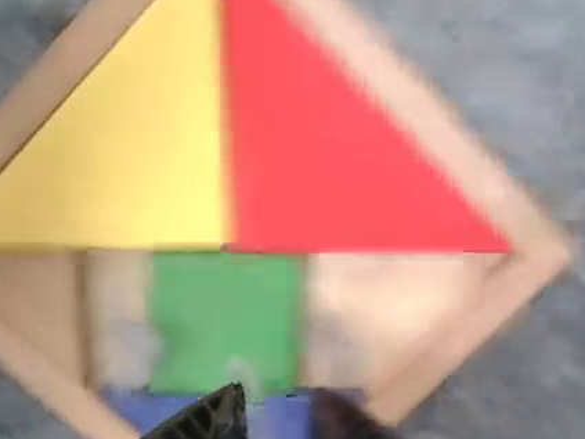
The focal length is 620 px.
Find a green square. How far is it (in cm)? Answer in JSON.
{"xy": [226, 309], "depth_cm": 15.4}
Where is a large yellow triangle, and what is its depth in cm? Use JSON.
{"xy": [122, 171], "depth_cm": 14.7}
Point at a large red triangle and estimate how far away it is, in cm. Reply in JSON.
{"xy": [328, 177], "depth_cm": 15.1}
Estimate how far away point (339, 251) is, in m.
0.156
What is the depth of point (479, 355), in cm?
16.6
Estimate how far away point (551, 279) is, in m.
0.163
